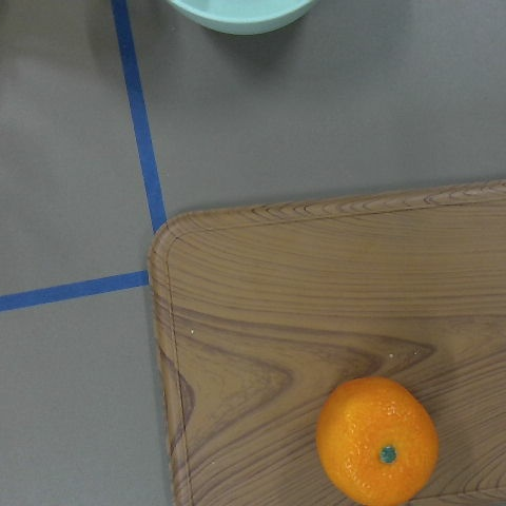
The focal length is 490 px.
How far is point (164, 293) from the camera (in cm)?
32.0
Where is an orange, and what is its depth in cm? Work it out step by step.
Pixel: (377, 442)
Endpoints: (330, 396), (421, 487)
Apparent size = √((421 - 330)² + (487 - 396)²) = 129 px
True size ≈ 7.2 cm
Distance from the camera = focal length · true size / apparent size = 490 · 7.2 / 129 = 27.3 cm
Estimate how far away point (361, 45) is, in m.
0.342
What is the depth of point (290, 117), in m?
0.337
